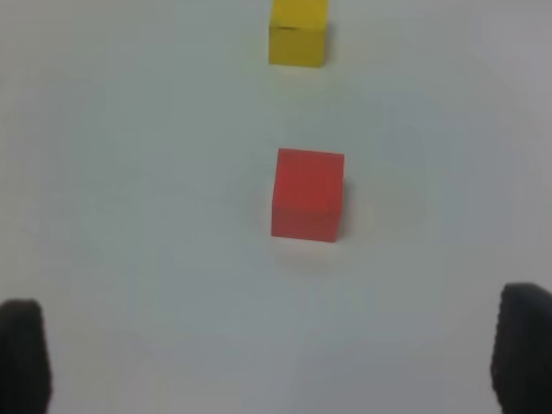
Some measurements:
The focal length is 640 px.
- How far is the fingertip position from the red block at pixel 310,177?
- It measures 10.3 inches.
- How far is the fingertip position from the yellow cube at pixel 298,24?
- It measures 14.0 inches.
